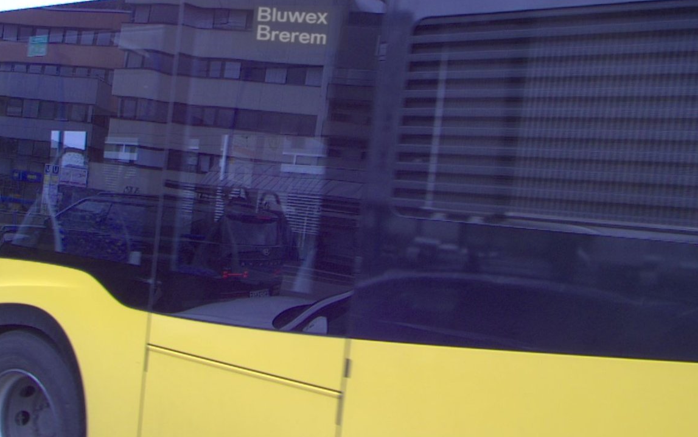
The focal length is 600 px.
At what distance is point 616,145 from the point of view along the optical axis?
71.8 inches

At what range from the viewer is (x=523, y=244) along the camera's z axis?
6.01 ft

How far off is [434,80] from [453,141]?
0.24 metres

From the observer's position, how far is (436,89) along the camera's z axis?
2.14 metres

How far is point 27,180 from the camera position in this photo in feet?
20.2

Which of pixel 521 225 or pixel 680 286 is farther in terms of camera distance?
pixel 521 225

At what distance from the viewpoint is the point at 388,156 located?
197cm

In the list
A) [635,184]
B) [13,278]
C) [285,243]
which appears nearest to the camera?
[635,184]

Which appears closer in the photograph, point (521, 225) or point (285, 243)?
point (521, 225)

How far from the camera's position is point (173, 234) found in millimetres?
2421

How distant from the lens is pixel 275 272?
415 cm

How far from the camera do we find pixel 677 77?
1.76 meters

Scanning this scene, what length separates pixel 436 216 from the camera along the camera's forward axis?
208 cm

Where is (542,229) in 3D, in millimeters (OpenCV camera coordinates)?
(586, 35, 1884)

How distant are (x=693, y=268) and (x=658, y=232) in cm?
15

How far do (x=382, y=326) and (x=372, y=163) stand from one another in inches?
20.1

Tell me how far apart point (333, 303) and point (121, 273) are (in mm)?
1444

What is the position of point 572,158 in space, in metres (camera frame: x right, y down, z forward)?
(0.67, -0.17, 1.87)

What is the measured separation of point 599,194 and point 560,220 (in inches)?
5.1

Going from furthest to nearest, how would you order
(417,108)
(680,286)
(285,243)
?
(285,243) → (417,108) → (680,286)

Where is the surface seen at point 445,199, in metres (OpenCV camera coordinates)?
(0.32, -0.06, 2.04)

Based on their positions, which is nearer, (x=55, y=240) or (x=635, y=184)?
(x=635, y=184)

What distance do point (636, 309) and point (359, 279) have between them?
83 centimetres
